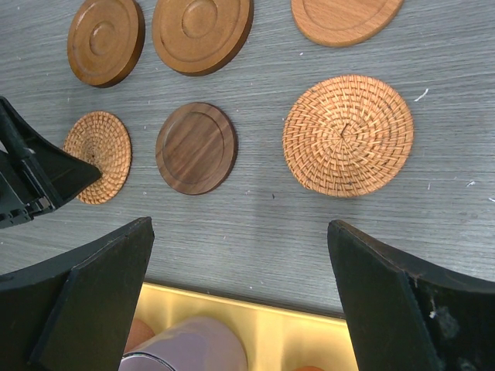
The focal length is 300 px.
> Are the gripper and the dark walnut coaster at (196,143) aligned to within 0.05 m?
no
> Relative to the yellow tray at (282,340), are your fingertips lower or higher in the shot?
higher
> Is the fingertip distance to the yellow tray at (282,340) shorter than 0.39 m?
yes
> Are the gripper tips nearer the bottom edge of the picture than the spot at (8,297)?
no
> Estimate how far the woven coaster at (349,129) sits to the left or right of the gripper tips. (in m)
right by 0.086 m
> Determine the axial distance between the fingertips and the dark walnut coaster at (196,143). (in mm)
139 mm
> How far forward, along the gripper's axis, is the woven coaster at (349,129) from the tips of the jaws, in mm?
106 mm
